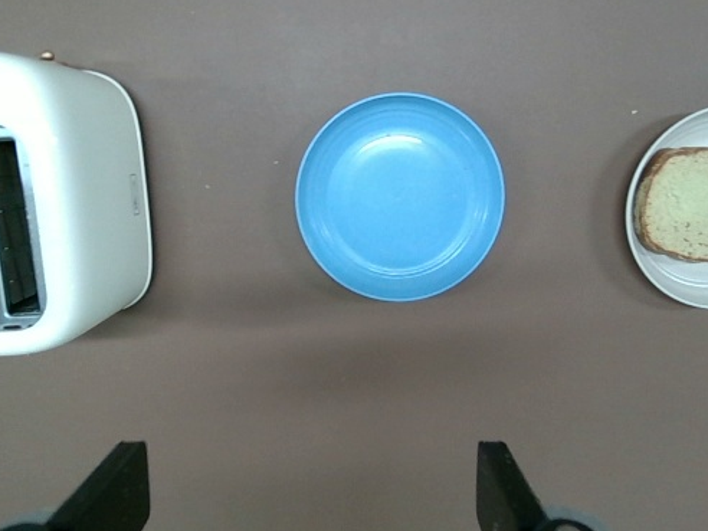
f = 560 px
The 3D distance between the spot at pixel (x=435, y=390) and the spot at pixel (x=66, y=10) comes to 52.6 cm.
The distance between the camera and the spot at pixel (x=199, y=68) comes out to 52.8 cm.
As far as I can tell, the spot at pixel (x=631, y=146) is 54.5 cm from the camera.
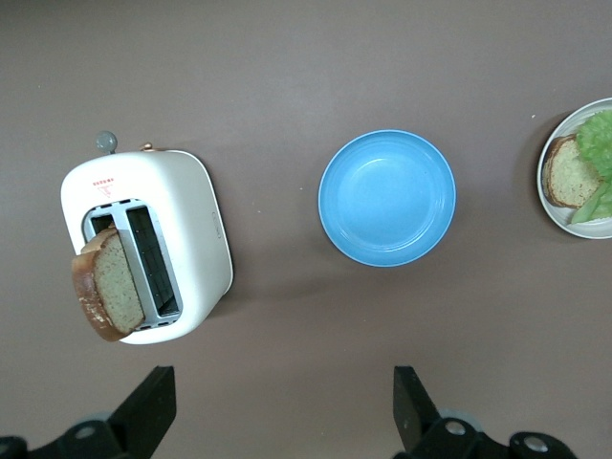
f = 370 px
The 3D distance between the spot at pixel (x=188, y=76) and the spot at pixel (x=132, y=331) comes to 35.7 cm.
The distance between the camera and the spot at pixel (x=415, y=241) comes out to 56.2 cm.
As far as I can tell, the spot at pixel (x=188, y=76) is 53.1 cm from the camera.
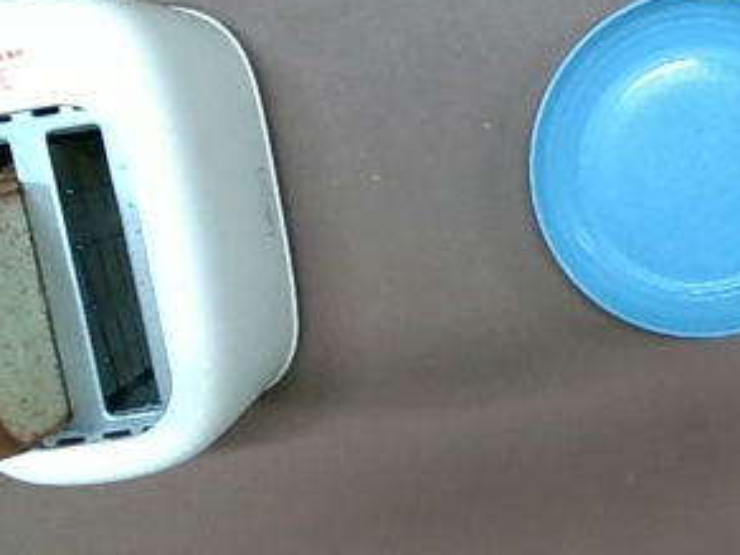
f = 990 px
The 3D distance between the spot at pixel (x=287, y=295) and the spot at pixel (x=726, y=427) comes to 27.8 cm.
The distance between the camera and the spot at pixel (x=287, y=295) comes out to 57.9 cm.
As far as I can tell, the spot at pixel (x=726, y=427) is 58.4 cm from the camera.
